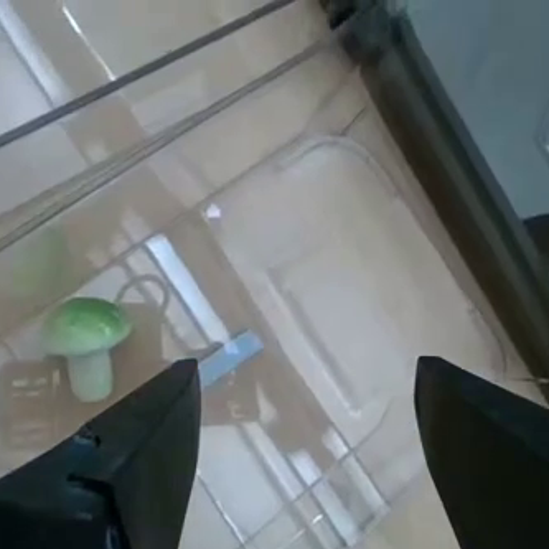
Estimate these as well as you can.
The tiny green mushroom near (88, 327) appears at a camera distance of 0.175 meters.
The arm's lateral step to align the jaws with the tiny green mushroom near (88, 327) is 0.064 meters left.
